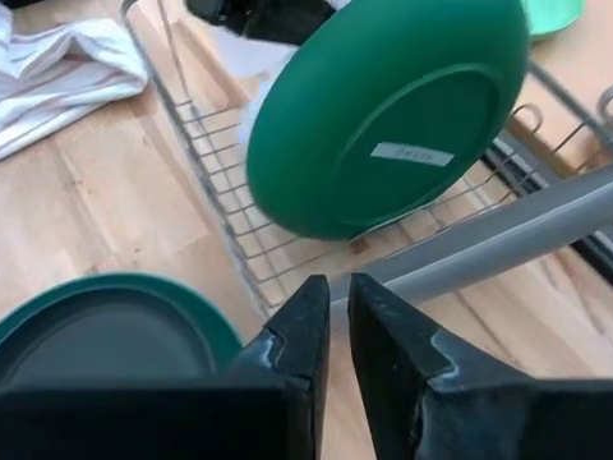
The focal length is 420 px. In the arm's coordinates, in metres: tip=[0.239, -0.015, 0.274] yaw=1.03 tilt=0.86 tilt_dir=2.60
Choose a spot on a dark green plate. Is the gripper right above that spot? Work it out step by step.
Dark green plate: at (119, 325)
Where the gripper would land: (311, 411)
Offset right in the image ≈ -0.167 m
Offset up in the image ≈ 0.066 m
Image right, in the arm's axes = (cos(yaw), sin(yaw)) = (cos(1.03), sin(1.03)) = (0.515, 0.857)
Image up, in the arm's axes = (-sin(yaw), cos(yaw)) = (-0.857, 0.515)
Move = offset right × image right + offset up × image up = -0.167 × (0.515, 0.857) + 0.066 × (-0.857, 0.515) = (-0.143, -0.109) m
New position = tip + move = (0.239, -0.015) + (-0.143, -0.109) = (0.096, -0.124) m
Distance to move = √((-0.143)² + (-0.109)²) = 0.180 m
Lined up (within 0.02 m)? 0.180 ≥ 0.02, so no
